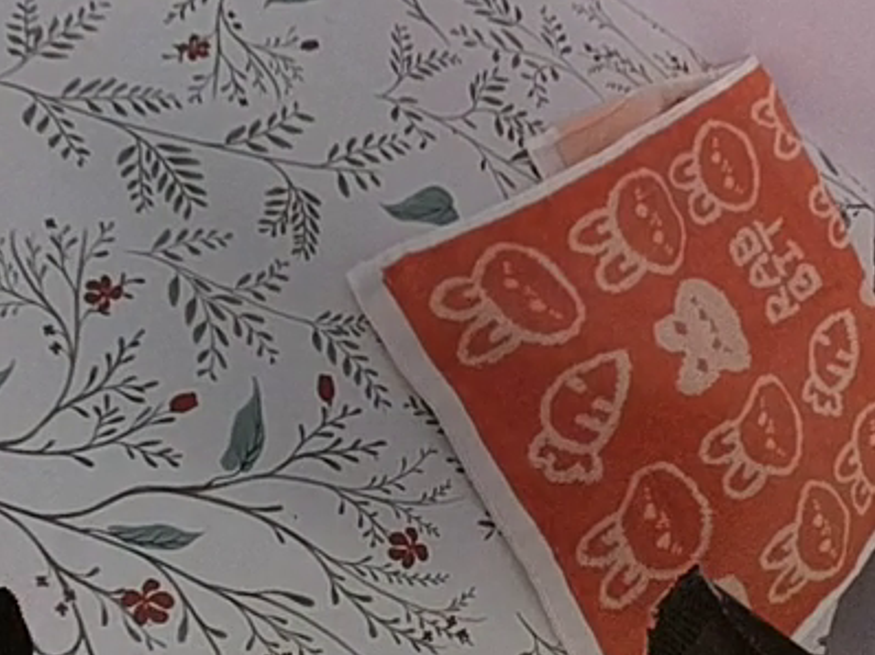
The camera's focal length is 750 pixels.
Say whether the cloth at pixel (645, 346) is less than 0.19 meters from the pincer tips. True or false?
false
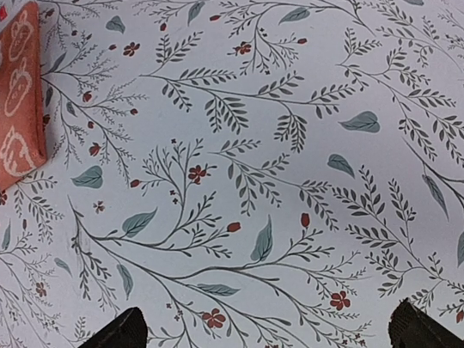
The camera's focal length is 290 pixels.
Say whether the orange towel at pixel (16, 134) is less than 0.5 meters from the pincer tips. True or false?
true
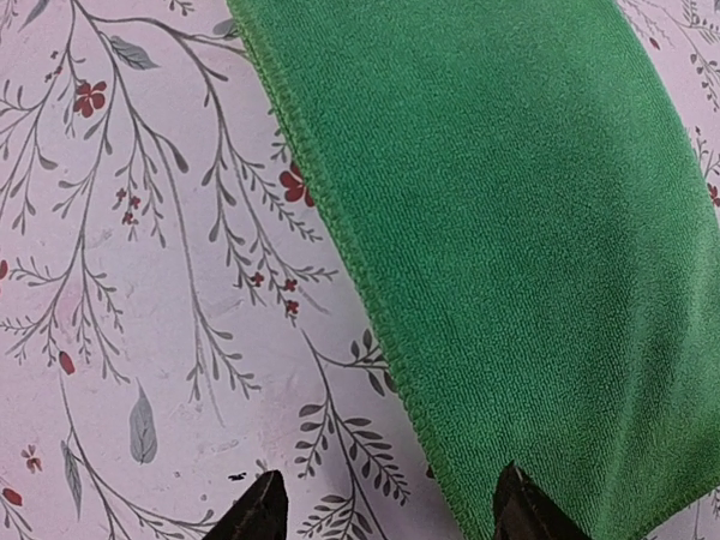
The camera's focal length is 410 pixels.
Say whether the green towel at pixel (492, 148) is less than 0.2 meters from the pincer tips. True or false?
true
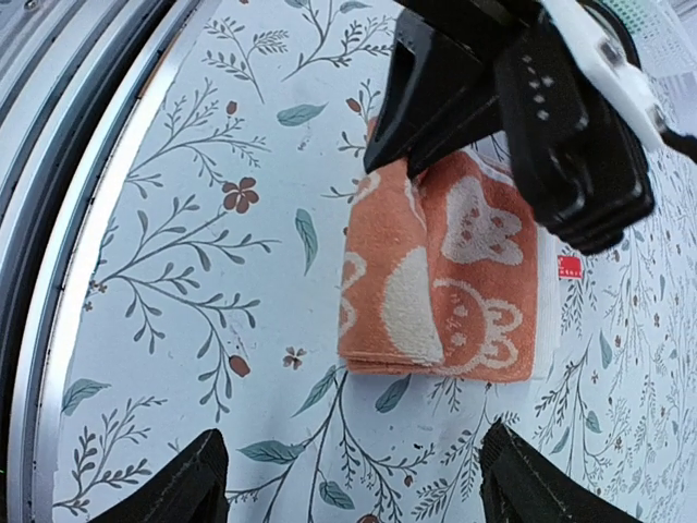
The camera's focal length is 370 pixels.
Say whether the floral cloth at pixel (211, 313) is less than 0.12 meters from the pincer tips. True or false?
true
